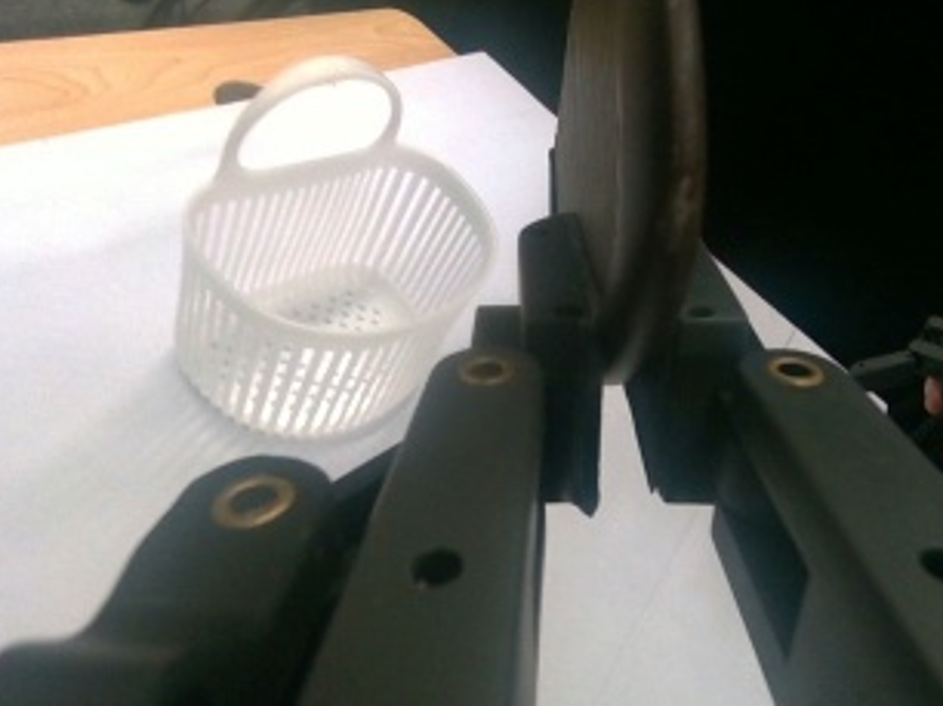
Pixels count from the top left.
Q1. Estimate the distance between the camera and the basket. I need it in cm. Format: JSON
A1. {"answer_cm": 35.9}

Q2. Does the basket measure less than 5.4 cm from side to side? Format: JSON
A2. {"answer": false}

